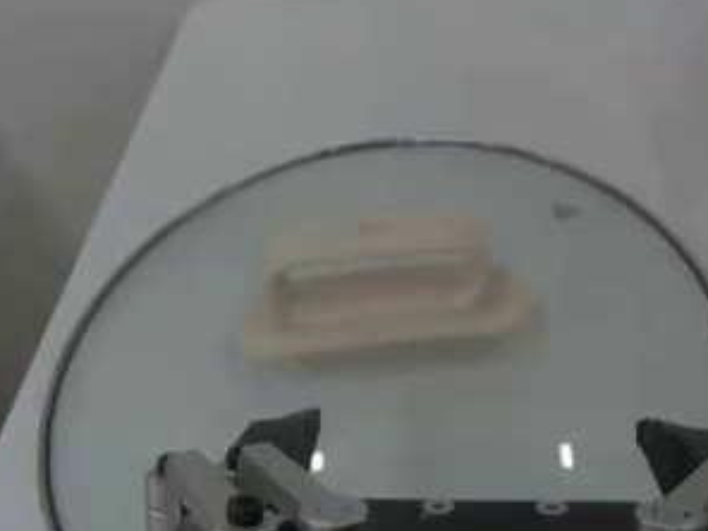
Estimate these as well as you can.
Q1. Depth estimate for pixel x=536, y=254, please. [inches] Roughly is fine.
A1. around 14 in

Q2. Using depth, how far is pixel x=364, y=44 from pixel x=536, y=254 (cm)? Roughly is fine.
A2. around 23 cm

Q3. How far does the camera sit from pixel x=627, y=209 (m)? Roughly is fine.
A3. around 0.37 m

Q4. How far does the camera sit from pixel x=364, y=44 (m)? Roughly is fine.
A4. around 0.52 m

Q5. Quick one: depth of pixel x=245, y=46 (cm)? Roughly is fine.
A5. around 54 cm

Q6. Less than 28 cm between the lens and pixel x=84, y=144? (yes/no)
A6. no

